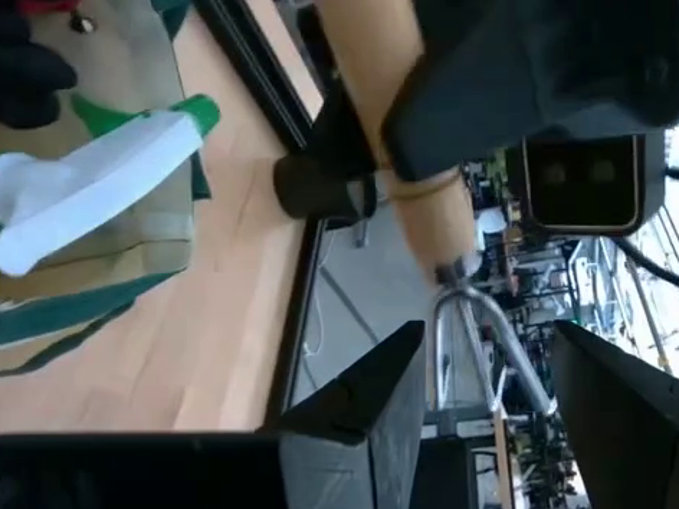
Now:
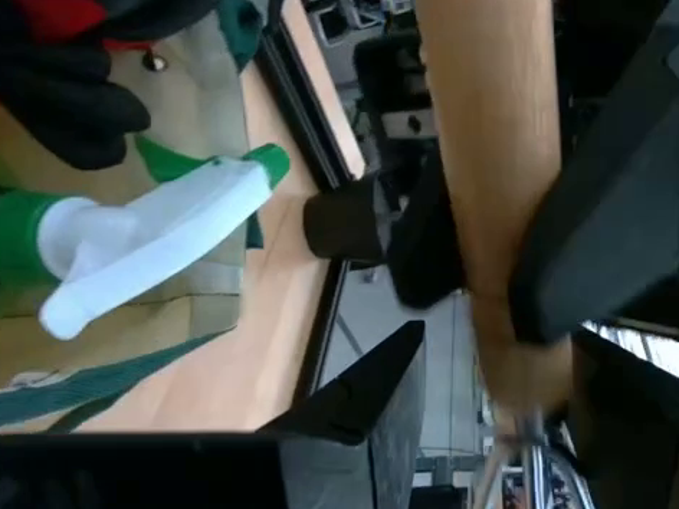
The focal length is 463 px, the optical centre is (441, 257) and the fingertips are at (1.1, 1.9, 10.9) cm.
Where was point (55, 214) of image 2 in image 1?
out of view
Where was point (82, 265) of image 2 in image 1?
[22, 211]
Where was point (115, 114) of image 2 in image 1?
[39, 74]
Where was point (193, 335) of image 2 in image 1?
[147, 274]
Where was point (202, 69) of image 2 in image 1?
[132, 28]
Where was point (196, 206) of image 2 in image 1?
[126, 154]
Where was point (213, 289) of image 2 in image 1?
[164, 236]
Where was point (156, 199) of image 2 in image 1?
[89, 150]
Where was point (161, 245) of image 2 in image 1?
[95, 189]
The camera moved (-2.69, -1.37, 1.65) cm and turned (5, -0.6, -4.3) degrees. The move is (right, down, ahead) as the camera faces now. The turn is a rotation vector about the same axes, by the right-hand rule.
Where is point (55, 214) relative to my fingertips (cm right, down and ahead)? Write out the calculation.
Match in image 1: out of view, so can't triangulate
Depth by eye ~ 13.8 cm
Right of the camera ~ -11.7 cm
Down from the camera ~ -1.3 cm
Offset = (right, down, depth) - fingertips = (-11.7, -1.3, 13.8) - (1.1, 1.9, 10.9) = (-12.8, -3.2, 2.9) cm
Between the fingers? no
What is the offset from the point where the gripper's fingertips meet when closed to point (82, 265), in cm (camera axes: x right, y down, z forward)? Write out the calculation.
Match in image 1: (22, 211)
Lens distortion: small
Corrected for the turn = (22, 211) rotated by (-5, 0.6, 4.3) degrees = (37, 221)
Parallax in x = 37 - 82 = -45 px
Pixels from centre = 37 - 441 = -404 px
Depth = (focal length * move right - pixels from centre * move ahead) / parallax = (463 * (-2.69) - (-404) * 1.65) / (-45) = (-1245.47 - (-666.6)) / (-45) = -578.87 / (-45) = 12.9 cm
Right of the camera = (x - centre x) * depth / focal length = (82 - 441) * 12.9 / 463 = -10.0 cm
Down from the camera = (y - centre y) * depth / focal length = (265 - 257) * 12.9 / 463 = 0.2 cm
Offset = (right, down, depth) - fingertips = (-10.0, 0.2, 12.9) - (1.1, 1.9, 10.9) = (-11.1, -1.7, 2.0) cm
Between the fingers? no
